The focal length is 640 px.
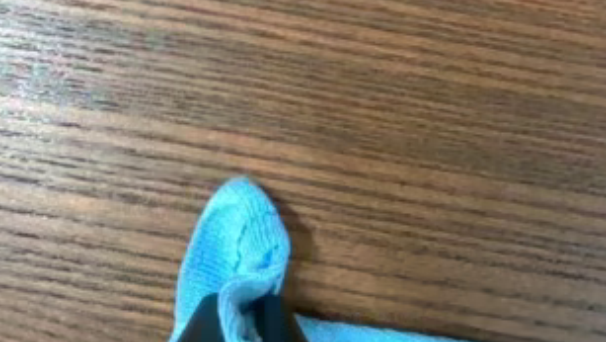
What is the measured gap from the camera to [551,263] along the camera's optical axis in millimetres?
108

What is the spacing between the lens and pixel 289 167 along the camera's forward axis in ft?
0.346

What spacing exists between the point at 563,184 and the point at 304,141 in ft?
0.140

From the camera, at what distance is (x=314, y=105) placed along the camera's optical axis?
106 mm

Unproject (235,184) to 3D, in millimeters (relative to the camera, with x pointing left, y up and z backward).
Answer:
(11, -2, -104)

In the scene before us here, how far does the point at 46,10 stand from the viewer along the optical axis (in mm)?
102

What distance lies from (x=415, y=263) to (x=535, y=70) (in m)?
0.037

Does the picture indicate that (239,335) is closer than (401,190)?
Yes

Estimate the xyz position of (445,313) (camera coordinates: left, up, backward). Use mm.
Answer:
(-22, -22, -108)

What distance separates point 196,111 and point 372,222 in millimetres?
34

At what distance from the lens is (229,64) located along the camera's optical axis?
10.4 centimetres

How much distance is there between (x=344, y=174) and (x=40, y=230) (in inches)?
1.99

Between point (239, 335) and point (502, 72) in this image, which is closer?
point (239, 335)

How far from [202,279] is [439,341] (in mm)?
39

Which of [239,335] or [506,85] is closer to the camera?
[239,335]

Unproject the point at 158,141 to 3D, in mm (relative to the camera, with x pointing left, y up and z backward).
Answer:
(24, 5, -104)

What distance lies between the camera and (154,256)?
10.4 cm

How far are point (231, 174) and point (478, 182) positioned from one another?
40 millimetres

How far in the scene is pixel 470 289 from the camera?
10.8cm

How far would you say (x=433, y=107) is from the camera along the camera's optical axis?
107 mm

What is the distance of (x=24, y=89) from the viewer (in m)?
0.102
